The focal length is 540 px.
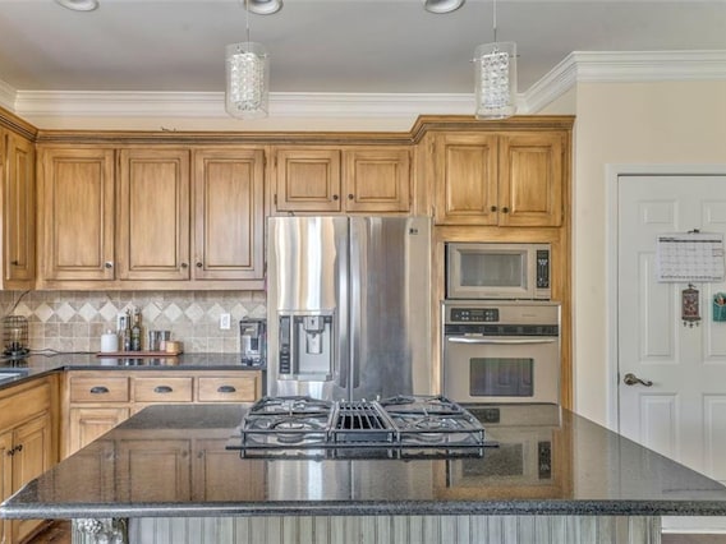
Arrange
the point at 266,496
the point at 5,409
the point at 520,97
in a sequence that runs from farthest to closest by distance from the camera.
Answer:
the point at 520,97
the point at 5,409
the point at 266,496

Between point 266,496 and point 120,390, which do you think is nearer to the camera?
point 266,496

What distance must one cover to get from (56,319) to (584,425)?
3.47 metres

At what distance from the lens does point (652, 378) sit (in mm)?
3157

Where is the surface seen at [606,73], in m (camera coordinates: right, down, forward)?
(1.42, -1.16, 3.19)

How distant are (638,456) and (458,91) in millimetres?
2893

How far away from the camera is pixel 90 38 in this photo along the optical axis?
2.84 metres

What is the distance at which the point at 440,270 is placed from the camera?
123 inches

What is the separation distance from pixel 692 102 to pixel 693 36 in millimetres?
399

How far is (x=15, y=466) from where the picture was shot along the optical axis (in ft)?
8.82

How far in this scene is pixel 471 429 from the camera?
1509 millimetres

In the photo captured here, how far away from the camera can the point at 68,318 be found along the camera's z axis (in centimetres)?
371

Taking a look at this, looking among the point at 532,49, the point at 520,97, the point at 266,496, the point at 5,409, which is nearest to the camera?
the point at 266,496

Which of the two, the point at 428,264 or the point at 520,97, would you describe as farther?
the point at 520,97

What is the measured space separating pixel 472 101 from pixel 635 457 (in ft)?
9.78

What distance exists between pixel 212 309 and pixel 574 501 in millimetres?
3086

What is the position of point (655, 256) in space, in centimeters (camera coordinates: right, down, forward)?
(169, -9, 317)

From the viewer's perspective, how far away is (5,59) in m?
3.09

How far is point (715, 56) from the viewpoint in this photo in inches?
124

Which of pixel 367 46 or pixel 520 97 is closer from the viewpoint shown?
pixel 367 46

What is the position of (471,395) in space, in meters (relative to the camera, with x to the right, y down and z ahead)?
(0.61, 0.70, 3.08)

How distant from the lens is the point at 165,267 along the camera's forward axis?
136 inches

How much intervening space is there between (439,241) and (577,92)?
3.96 ft
